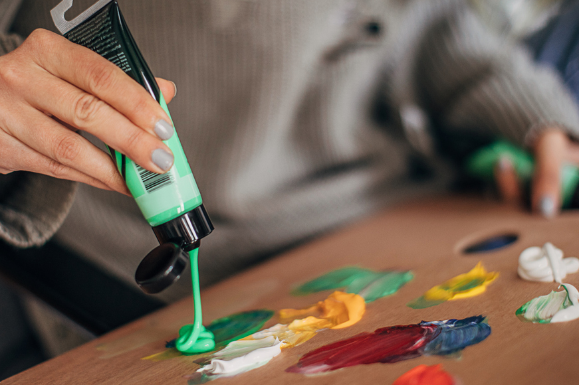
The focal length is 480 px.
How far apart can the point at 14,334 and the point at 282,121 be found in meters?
0.49

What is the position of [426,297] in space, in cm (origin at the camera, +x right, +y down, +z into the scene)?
(11, 8, 38)

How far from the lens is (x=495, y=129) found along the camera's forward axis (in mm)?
732

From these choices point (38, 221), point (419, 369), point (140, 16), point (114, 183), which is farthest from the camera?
point (140, 16)

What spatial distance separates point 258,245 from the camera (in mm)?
691

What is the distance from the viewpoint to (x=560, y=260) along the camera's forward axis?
15.6 inches

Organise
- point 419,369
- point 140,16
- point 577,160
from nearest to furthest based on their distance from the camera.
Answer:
point 419,369 < point 140,16 < point 577,160

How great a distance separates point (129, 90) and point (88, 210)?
0.34 meters

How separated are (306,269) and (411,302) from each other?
0.55 ft

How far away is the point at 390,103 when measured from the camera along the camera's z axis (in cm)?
82

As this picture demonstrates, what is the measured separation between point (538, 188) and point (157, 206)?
1.57 ft

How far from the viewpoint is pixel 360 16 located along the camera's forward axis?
66cm

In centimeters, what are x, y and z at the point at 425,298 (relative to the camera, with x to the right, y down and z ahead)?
(11, 8, 38)

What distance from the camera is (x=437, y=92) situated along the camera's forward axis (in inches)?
32.6

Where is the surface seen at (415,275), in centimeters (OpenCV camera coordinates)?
(11, 7, 44)

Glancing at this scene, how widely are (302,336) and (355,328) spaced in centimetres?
4

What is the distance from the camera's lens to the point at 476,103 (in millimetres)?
746

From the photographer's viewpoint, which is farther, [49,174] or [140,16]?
[140,16]

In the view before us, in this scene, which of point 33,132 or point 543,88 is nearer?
point 33,132

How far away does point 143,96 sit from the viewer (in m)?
0.29

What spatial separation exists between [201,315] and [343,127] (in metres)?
0.44

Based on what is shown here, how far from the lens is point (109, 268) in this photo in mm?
604

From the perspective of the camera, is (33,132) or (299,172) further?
(299,172)
